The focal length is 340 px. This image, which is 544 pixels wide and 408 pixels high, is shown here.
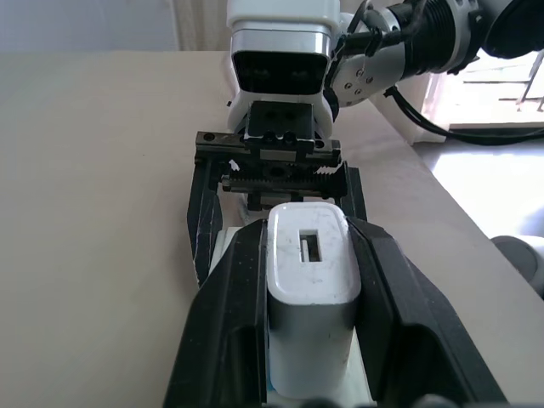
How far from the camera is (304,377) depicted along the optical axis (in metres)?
0.09

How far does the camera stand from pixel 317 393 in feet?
0.31

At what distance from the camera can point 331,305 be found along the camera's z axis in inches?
2.84

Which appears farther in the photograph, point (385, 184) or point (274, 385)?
point (385, 184)

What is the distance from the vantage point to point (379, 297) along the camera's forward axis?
66 mm

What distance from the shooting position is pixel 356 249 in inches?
3.26

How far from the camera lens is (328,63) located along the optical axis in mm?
136

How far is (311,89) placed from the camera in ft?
0.52

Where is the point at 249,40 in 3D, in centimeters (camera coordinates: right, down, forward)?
(-0.9, -6.3, 12.7)

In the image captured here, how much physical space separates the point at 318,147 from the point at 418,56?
0.14 m

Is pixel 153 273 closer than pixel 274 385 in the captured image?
No

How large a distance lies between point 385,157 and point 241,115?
6.27 inches

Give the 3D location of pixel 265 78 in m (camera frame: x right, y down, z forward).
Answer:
(-0.003, -0.056, 0.149)

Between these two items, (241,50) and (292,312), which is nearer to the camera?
(292,312)

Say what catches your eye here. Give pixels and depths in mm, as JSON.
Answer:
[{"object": "charger", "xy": [308, 328], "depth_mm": 76}]

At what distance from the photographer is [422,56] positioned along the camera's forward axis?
0.812 feet

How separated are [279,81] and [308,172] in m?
0.05

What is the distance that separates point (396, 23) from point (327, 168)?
13.2 centimetres
